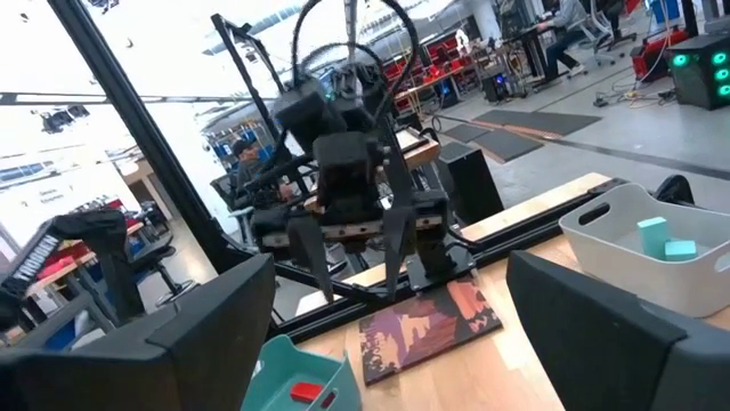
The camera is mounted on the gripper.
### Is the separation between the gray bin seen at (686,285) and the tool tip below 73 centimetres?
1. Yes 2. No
1.

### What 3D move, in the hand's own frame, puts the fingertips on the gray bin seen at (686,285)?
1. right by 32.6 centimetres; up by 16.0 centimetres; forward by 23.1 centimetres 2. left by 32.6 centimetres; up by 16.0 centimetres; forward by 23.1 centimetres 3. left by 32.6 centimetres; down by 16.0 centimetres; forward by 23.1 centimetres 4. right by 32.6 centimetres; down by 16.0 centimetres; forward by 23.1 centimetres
4.

